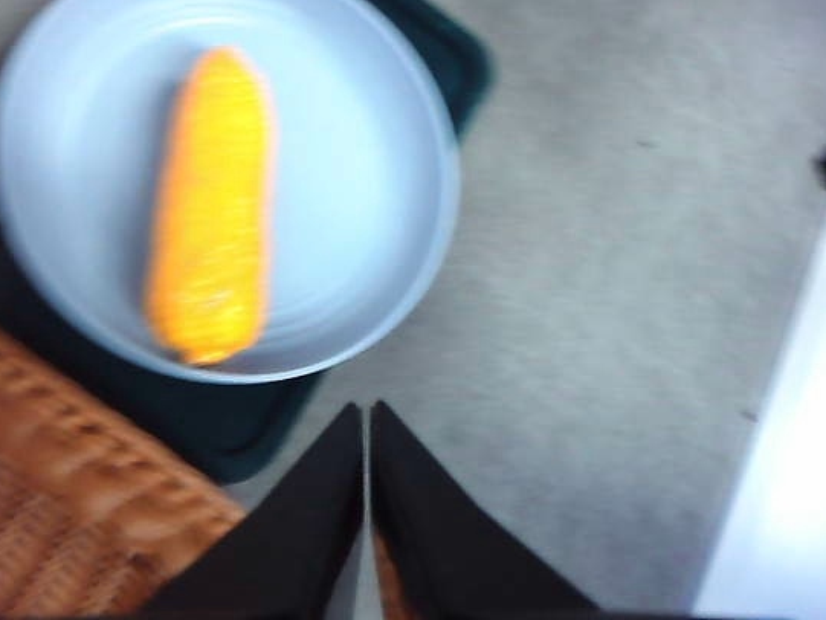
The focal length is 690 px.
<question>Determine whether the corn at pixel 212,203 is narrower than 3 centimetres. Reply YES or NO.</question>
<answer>NO</answer>
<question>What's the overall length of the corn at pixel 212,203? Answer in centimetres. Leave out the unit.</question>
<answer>14.4</answer>
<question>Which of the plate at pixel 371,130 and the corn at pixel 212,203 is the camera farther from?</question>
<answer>plate</answer>
